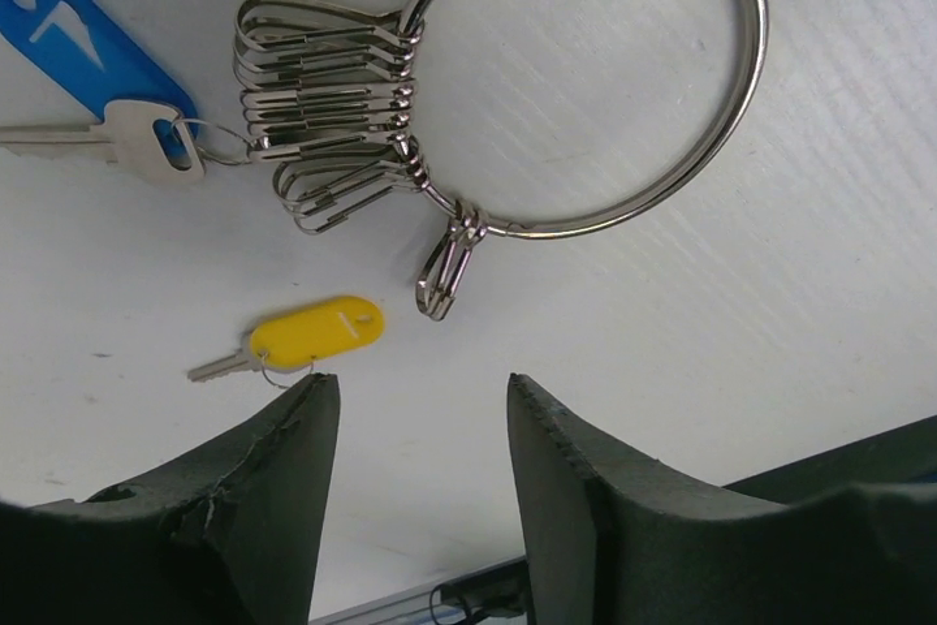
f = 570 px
Question: From the middle of the image, which direction, left or right, should a sideways sweep go so that it reaches the border having never met the blue tag at pixel 64,33?
Answer: right

Question: In this frame rotated by 180 degrees, is the silver key at pixel 121,142 to the right or left of the yellow-headed key at pixel 336,326?
Answer: right

Question: In this photo, which edge of the silver key at pixel 121,142 faces toward the yellow-headed key at pixel 336,326: left or right?
Answer: right

Question: If every pixel's y were replaced by height minus y, which side would the blue tag at pixel 64,33 land on, left or right?
Answer: left

